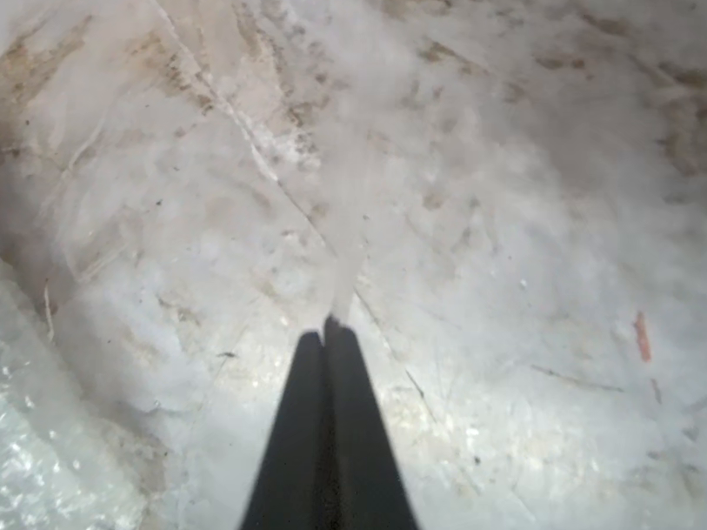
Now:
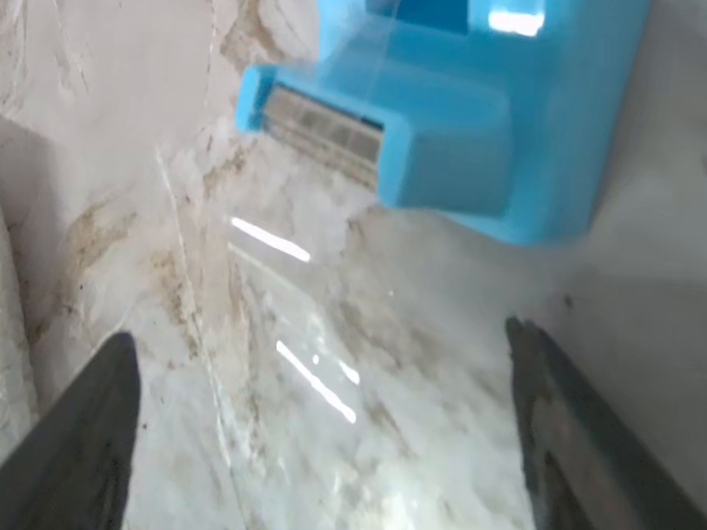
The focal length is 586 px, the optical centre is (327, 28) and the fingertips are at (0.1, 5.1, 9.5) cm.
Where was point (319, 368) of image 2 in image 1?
[364, 47]
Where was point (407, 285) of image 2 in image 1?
out of view
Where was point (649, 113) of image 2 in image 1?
out of view
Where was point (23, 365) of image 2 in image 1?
out of view
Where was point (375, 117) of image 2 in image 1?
out of view
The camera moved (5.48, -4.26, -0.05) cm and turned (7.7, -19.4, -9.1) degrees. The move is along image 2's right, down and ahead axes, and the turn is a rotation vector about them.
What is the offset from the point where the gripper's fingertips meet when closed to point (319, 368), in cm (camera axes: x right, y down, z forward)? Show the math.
Same point in image 1: (364, 47)
Lens distortion: small
With the camera's turn undone = (364, 47) rotated by (-7.7, 19.4, 9.1) degrees = (567, 155)
Disparity in x = 567 - 319 = 248 px
Pixels from centre = 567 - 327 = 240 px
Depth = (focal length * move right - pixels from centre * move ahead) / disparity = (586 * 5.48 - 240 * (-0.05)) / 248 = (3211.28 - (-12)) / 248 = 3223.28 / 248 = 13.0 cm
Right of the camera ≈ -0.2 cm
Down from the camera ≈ 7.0 cm
From the fingertips = (right, down, depth) - fingertips = (-0.2, 7.0, 13.0) - (0.1, 5.1, 9.5) = (-0.3, 1.9, 3.5) cm
Between the fingers? no
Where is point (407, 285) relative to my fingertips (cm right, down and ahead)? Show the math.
Same point in image 1: out of view, so can't triangulate
Depth ≈ 11.7 cm
Right of the camera ≈ 1.6 cm
Down from the camera ≈ 4.8 cm
From the fingertips = (right, down, depth) - fingertips = (1.6, 4.8, 11.7) - (0.1, 5.1, 9.5) = (1.5, -0.3, 2.2) cm
Between the fingers? no
